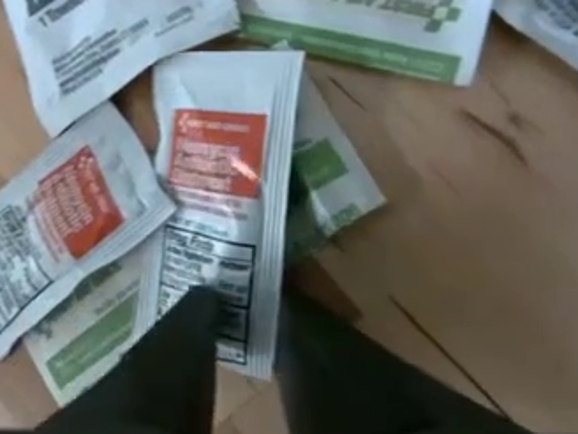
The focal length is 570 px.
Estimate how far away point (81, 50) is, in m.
0.118
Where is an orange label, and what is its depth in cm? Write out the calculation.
Position in the image: (221, 136)
Endpoints: (212, 191), (221, 111)
Apparent size = √((221 - 212)² + (191 - 111)²) = 81 px
Actual size ≈ 1.5 cm
Depth = focal length × actual size / apparent size = 570 × 1.5 / 81 = 10.6 cm
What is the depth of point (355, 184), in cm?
9.9
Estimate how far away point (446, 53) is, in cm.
9.0
